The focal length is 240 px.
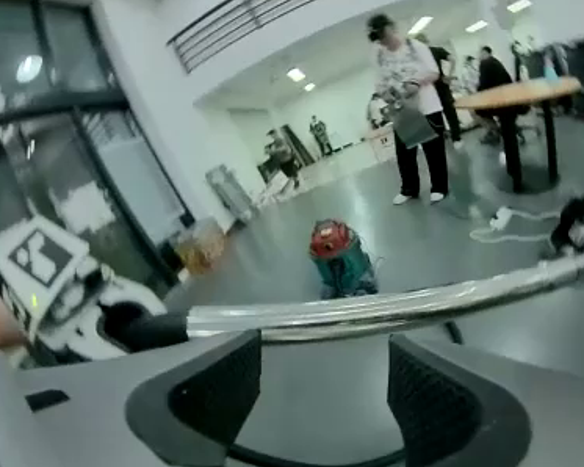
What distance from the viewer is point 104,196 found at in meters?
2.388

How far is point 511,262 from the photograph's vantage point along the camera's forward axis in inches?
38.99

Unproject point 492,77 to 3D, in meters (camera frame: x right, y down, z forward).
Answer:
(2.309, -1.839, 1.855)

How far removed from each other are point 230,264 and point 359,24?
4.406m

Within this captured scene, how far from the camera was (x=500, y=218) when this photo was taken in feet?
4.120

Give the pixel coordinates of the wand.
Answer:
(409, 300)

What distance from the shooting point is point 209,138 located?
4.119 metres

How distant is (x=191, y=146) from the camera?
3620 millimetres

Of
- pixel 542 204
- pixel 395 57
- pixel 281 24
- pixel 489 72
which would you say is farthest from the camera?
pixel 281 24

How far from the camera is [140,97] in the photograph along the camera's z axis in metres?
2.859

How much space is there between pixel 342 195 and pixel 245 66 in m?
2.724

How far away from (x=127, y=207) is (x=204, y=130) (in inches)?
84.12

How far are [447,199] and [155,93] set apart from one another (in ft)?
13.569

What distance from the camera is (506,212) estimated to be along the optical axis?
1.270m

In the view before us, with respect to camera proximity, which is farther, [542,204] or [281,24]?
[281,24]

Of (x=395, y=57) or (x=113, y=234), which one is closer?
(x=395, y=57)

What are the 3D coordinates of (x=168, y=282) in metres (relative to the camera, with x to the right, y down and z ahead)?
(-1.601, 0.640, 2.924)

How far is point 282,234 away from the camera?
116.66 inches
